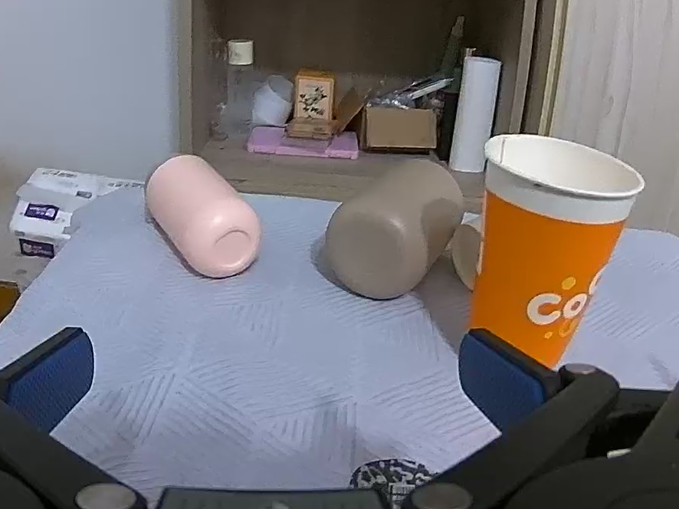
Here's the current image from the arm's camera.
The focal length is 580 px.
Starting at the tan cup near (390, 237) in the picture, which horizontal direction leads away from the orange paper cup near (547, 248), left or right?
left
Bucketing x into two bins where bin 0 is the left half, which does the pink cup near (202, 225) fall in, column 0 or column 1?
column 0
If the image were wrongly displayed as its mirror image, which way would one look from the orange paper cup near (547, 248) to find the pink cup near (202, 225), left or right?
right
